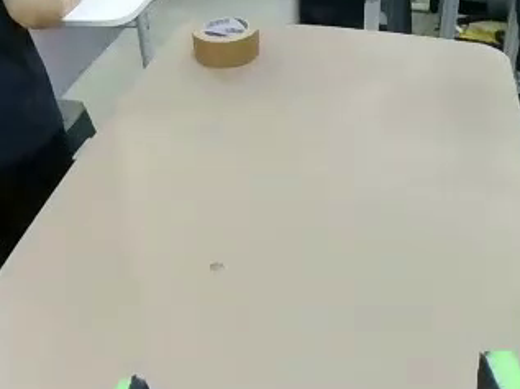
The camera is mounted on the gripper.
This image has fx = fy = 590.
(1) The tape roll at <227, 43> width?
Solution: I'd estimate 10.5 centimeters.
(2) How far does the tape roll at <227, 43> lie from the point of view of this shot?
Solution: About 89.8 centimeters.
